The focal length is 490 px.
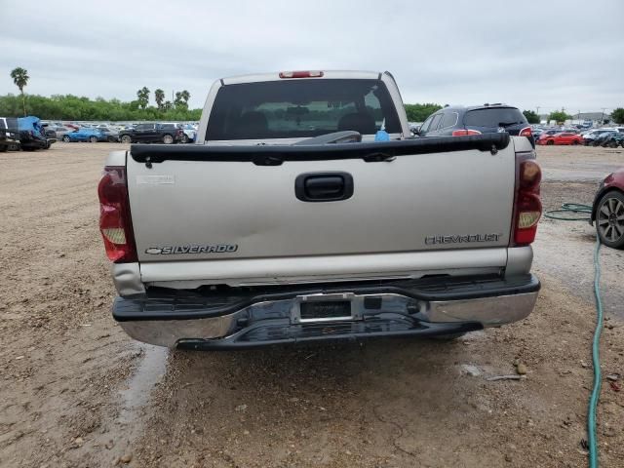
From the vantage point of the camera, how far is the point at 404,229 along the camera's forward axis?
8.48 feet

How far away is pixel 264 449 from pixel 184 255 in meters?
1.10

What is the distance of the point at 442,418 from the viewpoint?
280cm

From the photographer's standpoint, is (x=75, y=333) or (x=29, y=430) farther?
(x=75, y=333)

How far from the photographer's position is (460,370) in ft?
11.0

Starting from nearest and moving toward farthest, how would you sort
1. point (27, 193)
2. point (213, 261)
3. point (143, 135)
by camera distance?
point (213, 261), point (27, 193), point (143, 135)

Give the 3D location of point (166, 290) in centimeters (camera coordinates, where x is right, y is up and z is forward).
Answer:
(-78, -30, 262)

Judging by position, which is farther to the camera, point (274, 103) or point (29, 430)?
point (274, 103)

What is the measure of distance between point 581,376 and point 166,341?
2.65 meters

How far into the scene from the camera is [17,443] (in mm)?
2635

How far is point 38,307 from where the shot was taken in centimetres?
454

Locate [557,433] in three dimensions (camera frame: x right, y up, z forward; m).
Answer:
(1.33, -1.08, 2.63)

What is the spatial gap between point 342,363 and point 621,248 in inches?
183

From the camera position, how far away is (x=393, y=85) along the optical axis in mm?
4516

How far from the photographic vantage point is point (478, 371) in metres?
3.33

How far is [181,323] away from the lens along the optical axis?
2.46m

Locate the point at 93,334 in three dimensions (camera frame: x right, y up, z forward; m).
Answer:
(-1.80, -0.83, 4.00)

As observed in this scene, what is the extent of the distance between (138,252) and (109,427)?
1060 mm

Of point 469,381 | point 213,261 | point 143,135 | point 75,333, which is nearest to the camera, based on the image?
point 213,261

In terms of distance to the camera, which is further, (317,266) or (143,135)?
(143,135)

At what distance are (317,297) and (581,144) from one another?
155 feet

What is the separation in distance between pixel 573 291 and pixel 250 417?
352cm

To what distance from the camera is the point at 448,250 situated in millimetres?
2660
